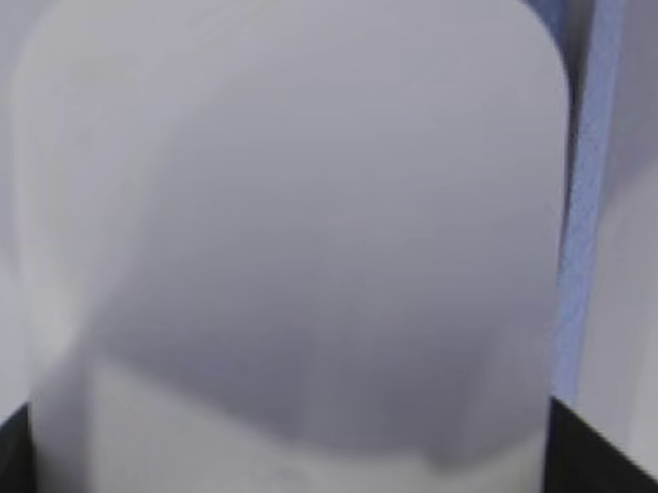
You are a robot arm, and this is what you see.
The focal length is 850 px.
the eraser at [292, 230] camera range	9.6 centimetres.
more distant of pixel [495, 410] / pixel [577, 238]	Pixel [577, 238].
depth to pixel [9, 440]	9.9 centimetres.
